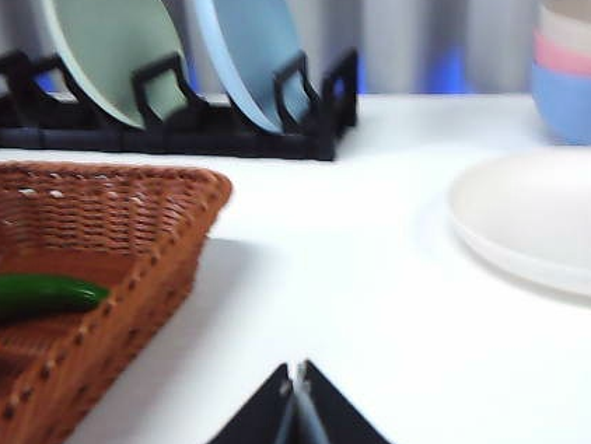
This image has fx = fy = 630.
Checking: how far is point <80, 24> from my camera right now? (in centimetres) Approximately 61.7 centimetres.
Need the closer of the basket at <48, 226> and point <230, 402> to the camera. Point <230, 402> is closer.
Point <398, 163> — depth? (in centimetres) Its depth is about 57.9 centimetres.
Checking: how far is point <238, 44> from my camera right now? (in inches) Depth: 24.1 inches.
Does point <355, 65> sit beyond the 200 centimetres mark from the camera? No.
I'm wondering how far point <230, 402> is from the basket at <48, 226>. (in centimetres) That's roughly 20.7 centimetres.
